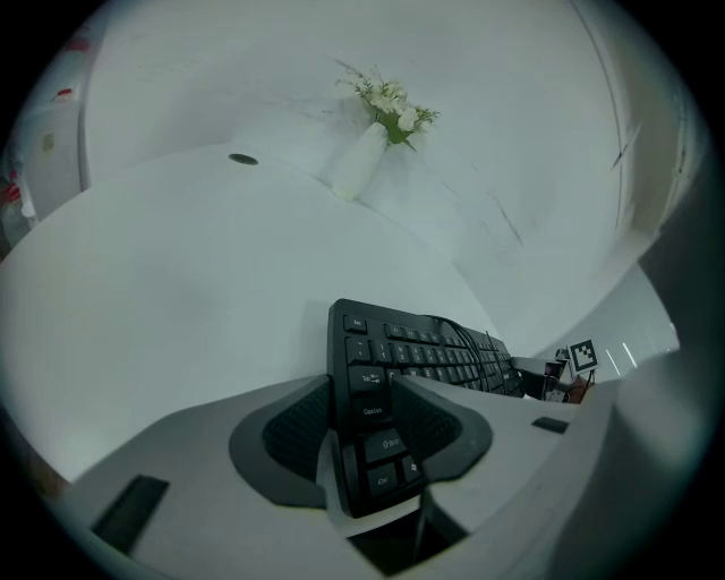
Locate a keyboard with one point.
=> (x=419, y=356)
